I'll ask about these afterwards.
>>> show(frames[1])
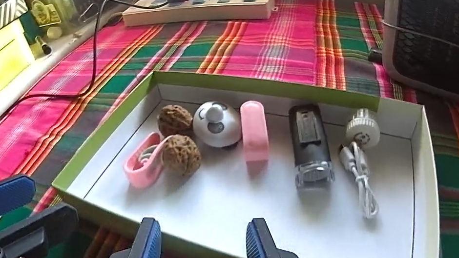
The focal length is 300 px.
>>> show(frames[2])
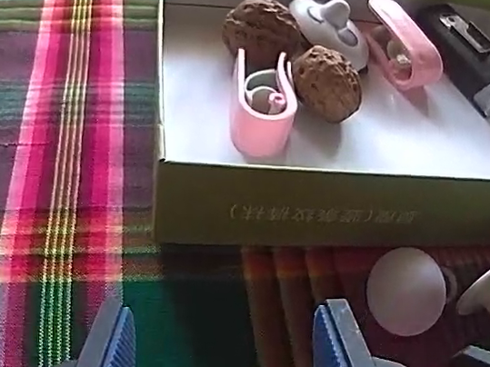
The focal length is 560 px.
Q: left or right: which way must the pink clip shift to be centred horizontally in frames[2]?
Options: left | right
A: left
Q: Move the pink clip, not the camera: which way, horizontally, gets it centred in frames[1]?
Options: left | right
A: right
